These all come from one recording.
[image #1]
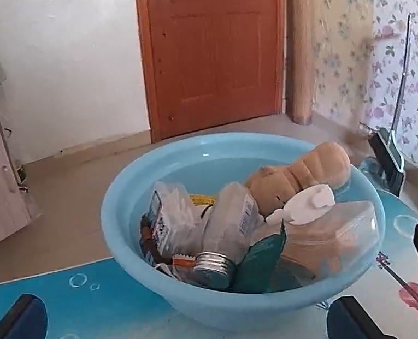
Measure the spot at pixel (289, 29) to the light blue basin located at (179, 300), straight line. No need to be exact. Around 1.9 metres
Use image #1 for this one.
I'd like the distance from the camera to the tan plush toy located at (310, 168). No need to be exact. Around 0.3 metres
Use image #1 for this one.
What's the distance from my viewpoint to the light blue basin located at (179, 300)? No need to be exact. Around 0.2 metres
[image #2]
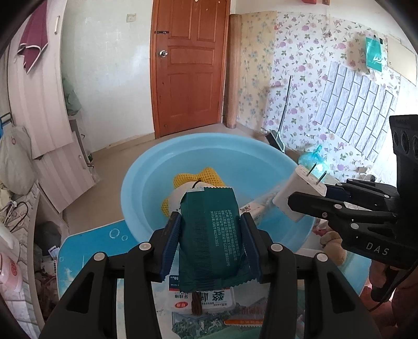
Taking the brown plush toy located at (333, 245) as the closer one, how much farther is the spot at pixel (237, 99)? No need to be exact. Around 1.5 metres
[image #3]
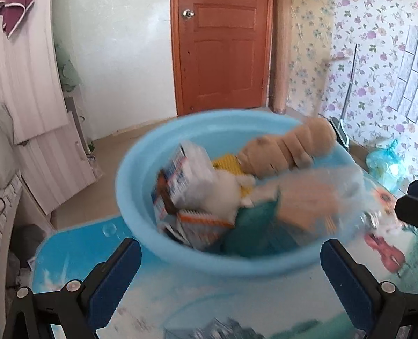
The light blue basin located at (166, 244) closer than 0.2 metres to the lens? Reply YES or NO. YES
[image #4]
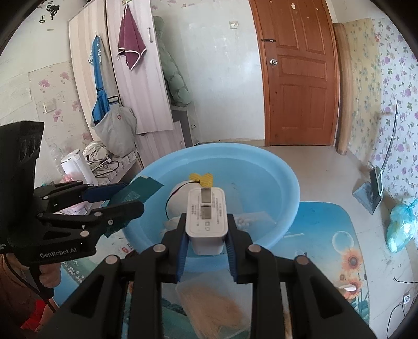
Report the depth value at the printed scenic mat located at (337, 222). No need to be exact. Around 0.2 metres
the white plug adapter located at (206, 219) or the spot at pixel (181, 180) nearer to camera The white plug adapter located at (206, 219)
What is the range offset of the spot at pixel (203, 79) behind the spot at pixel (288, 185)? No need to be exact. Around 1.1 metres
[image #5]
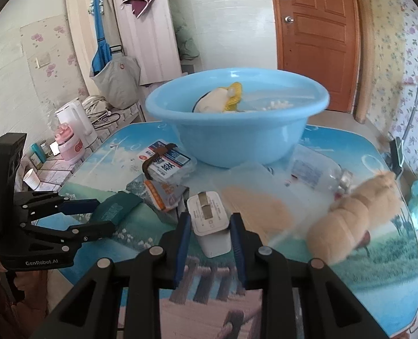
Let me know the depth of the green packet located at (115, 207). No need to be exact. Around 0.2 metres
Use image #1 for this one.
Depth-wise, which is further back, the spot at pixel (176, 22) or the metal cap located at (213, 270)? The spot at pixel (176, 22)
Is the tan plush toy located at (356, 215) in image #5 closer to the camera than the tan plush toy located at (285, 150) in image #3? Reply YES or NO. YES
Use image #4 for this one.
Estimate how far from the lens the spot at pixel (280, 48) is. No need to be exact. Around 1.0 metres
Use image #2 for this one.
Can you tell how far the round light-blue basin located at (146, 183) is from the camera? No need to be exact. Around 0.2 metres
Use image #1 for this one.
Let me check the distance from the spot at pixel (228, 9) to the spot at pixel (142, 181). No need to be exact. Around 1.6 metres
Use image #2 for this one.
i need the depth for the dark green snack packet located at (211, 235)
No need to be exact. Around 0.1 metres
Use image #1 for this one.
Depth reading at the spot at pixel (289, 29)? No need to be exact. Around 1.8 metres
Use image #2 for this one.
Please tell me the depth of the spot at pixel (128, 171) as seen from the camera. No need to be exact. Around 0.2 metres
